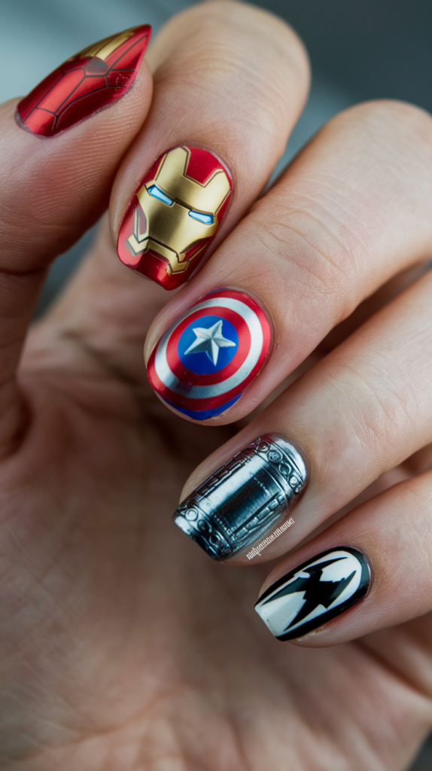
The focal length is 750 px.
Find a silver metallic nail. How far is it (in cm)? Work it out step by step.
Position in the image: (244, 496)
Opposite edges: (194, 540), (297, 450)
Size in pixels = sqrt((297 - 194)^2 + (540 - 450)^2) = 137 px
Physical size: about 1.4 cm
Depth = focal length * physical size / size in pixels = 750 * 1.4 / 137 = 7.7 cm
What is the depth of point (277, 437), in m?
0.079
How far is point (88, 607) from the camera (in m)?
0.092
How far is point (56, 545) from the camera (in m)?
0.091
